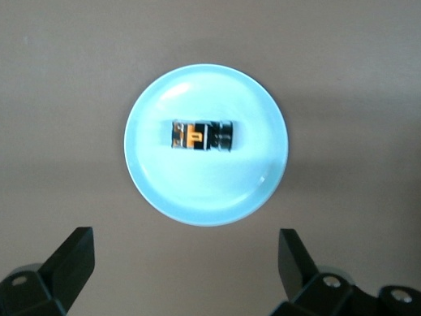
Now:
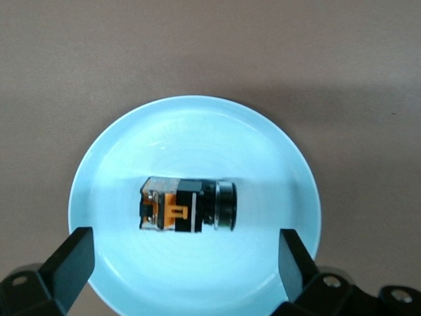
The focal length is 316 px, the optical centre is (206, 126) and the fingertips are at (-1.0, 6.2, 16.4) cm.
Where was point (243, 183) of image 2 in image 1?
[238, 124]
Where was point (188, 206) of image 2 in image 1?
[202, 133]
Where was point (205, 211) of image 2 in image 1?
[213, 138]
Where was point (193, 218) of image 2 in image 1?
[205, 140]
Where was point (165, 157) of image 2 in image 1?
[187, 105]
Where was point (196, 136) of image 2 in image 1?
[208, 91]
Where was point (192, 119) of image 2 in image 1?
[205, 80]
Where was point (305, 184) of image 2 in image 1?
[278, 124]
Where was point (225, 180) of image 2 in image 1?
[226, 121]
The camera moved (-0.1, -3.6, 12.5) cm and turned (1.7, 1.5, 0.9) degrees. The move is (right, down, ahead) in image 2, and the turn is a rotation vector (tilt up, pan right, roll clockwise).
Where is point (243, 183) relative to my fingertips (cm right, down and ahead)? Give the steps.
In image 1: (238, 124)
Lens distortion: small
With the camera's turn undone = (238, 124) rotated by (-1.7, -1.5, -0.9) degrees = (230, 133)
Disparity in y = 133 − 183 = -50 px
Pixels from centre = 133 − 126 = 7 px
Depth = (focal length × move down − pixels from centre × move ahead) ÷ disparity = (316 × (-3.6) − 7 × 12.5) ÷ (-50) = (-1137.6 − 87.5) ÷ (-50) = -1225.1 ÷ (-50) = 24.5 cm
Right of the camera = (x − centre x) × depth ÷ focal length = (243 − 206) × 24.5 ÷ 316 = 2.9 cm
Down from the camera = (y − centre y) × depth ÷ focal length = (183 − 126) × 24.5 ÷ 316 = 4.4 cm
From the fingertips = (right, down, depth) − fingertips = (2.9, 4.4, 24.5) − (-1.0, 6.2, 16.4) = (3.9, -1.8, 8.1) cm
Would the fingertips close on that exact spot? no
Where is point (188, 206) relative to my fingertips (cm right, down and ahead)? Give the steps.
In image 1: (202, 133)
Lens distortion: small
With the camera's turn undone = (202, 133) rotated by (-1.7, -1.5, -0.9) degrees = (194, 143)
Disparity in y = 143 − 206 = -63 px
Pixels from centre = 143 − 126 = 17 px
Depth = (focal length × move down − pixels from centre × move ahead) ÷ disparity = (316 × (-3.6) − 17 × 12.5) ÷ (-63) = (-1137.6 − 212.5) ÷ (-63) = -1350.1 ÷ (-63) = 21.4 cm
Right of the camera = (x − centre x) × depth ÷ focal length = (188 − 206) × 21.4 ÷ 316 = -1.2 cm
Down from the camera = (y − centre y) × depth ÷ focal length = (206 − 126) × 21.4 ÷ 316 = 5.4 cm
From the fingertips = (right, down, depth) − fingertips = (-1.2, 5.4, 21.4) − (-1.0, 6.2, 16.4) = (-0.2, -0.8, 5.0) cm
Would the fingertips close on that exact spot? no
